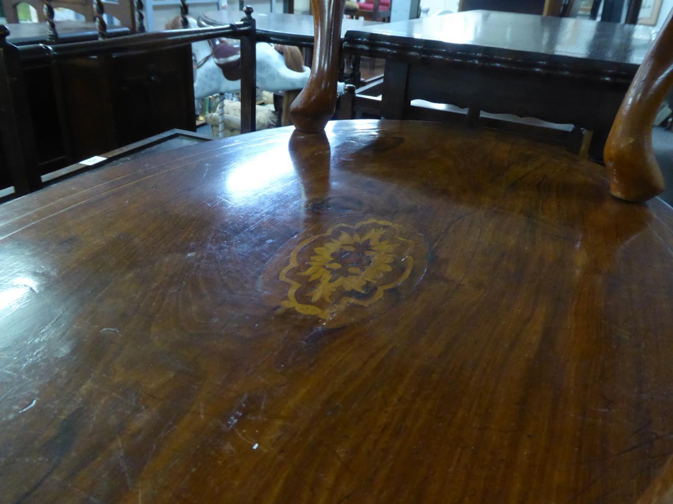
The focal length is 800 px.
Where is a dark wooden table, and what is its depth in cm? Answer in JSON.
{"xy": [508, 64], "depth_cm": 209.5}
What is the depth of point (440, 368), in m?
1.242
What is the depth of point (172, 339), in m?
1.254
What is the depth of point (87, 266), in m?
1.363
